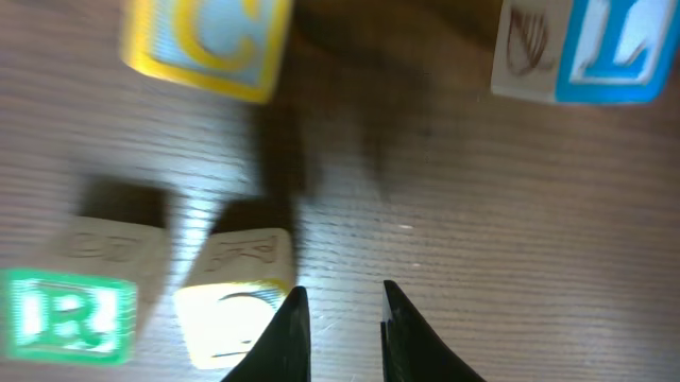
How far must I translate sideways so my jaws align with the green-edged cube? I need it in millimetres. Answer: left 70 mm
